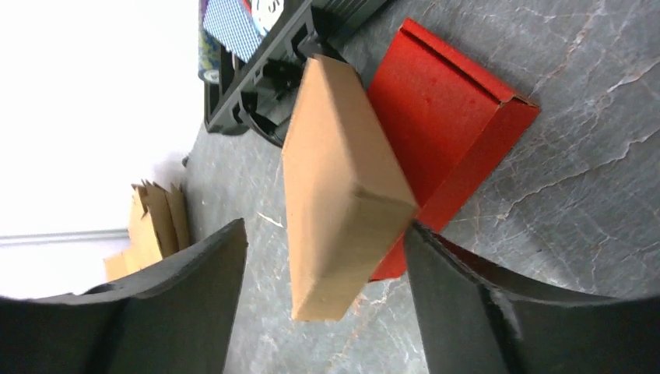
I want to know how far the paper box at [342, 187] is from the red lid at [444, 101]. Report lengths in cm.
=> 6.8
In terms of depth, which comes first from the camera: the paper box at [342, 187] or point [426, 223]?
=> paper box at [342, 187]
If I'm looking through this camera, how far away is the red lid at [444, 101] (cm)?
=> 15.6
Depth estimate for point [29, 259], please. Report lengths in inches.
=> 34.5
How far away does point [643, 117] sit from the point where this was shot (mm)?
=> 117
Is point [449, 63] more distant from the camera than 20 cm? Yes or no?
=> no
